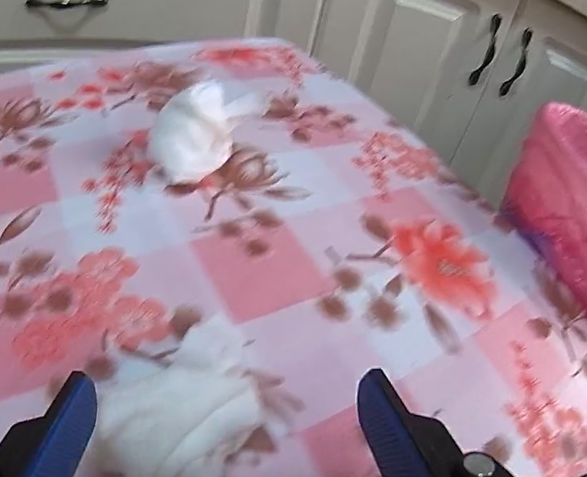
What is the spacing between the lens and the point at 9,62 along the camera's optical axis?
56.0 cm

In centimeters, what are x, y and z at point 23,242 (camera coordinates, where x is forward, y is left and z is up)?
(19.6, 13.7, -0.1)

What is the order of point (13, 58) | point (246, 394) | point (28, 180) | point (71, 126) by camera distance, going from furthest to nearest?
point (13, 58) → point (71, 126) → point (28, 180) → point (246, 394)

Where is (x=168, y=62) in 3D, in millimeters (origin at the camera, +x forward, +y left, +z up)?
(372, 110, 164)

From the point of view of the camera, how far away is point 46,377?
152 millimetres

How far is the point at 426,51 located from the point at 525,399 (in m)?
0.559

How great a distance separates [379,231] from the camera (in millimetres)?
263

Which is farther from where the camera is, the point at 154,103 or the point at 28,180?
the point at 154,103

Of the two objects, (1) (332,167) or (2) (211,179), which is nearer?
(2) (211,179)

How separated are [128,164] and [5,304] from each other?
4.71 inches

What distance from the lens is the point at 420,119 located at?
70.3cm

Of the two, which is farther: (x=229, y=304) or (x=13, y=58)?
(x=13, y=58)

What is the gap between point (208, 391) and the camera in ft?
0.415

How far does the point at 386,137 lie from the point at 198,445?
29.4cm

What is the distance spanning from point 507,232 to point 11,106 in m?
0.388

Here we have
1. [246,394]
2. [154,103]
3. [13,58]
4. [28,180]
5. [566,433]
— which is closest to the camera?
[246,394]

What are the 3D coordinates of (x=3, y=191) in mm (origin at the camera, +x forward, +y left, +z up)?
(218, 168, 31)

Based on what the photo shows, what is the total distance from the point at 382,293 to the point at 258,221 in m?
0.078

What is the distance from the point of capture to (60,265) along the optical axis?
0.630 feet

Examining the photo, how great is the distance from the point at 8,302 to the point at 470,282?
9.92 inches

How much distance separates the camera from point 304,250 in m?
0.237

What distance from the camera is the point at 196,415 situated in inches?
4.72

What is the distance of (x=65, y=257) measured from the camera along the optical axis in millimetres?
197
